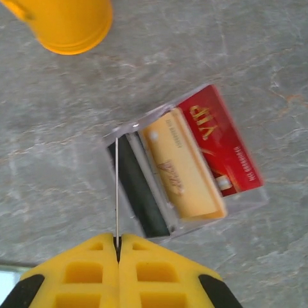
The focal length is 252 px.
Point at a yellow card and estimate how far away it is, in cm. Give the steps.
Pixel: (181, 170)
Opposite edges: (159, 118), (205, 219)
Apparent size = √((205 - 159)² + (219 - 118)²) = 111 px
True size ≈ 9.0 cm
Depth = focal length × true size / apparent size = 252 × 9.0 / 111 = 20.4 cm
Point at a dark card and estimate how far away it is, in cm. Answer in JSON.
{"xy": [140, 189], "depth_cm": 21.1}
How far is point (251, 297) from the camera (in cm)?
23.8
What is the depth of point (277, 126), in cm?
25.2
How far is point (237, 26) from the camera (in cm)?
26.6
